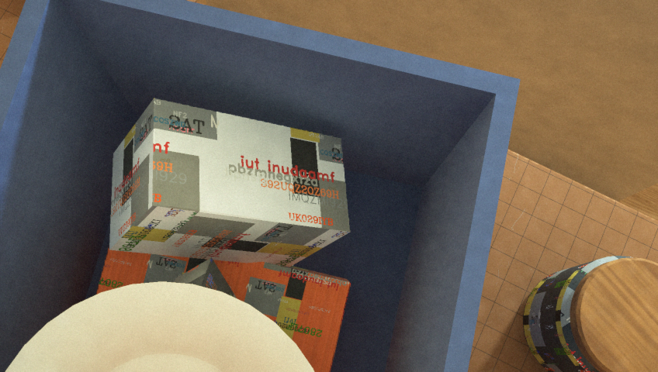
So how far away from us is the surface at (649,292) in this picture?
45.9 centimeters
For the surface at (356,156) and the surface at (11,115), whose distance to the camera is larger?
the surface at (356,156)
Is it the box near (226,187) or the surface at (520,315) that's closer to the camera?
the box near (226,187)
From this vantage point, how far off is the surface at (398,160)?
51.9 centimeters
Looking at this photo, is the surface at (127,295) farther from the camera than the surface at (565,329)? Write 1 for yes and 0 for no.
0
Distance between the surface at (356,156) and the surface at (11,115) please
25.4 centimeters
